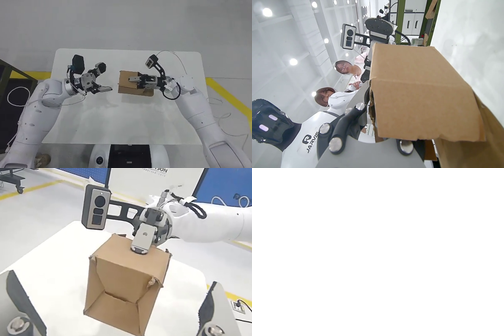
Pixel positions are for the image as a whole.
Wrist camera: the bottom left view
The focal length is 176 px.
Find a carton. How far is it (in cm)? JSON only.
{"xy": [124, 284], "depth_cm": 18.0}
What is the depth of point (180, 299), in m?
0.56
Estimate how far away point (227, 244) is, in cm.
266.6
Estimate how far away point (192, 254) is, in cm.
216.3
